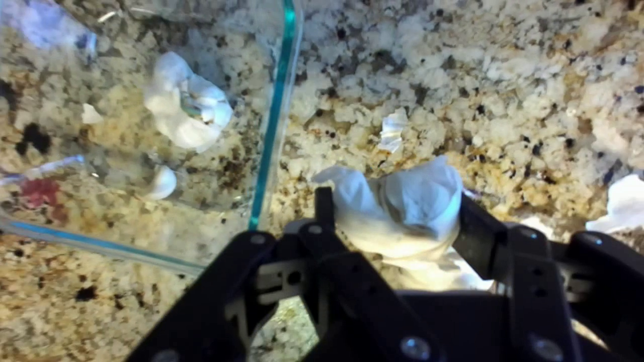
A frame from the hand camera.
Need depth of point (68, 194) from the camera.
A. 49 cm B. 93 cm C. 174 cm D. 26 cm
D. 26 cm
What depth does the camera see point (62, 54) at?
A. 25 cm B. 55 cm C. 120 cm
A. 25 cm
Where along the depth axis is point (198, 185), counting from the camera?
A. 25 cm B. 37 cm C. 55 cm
A. 25 cm
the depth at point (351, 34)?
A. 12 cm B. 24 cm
B. 24 cm
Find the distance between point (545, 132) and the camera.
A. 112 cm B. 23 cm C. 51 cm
B. 23 cm
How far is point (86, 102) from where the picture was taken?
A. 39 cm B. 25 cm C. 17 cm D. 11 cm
B. 25 cm
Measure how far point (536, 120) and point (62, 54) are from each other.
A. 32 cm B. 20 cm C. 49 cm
A. 32 cm
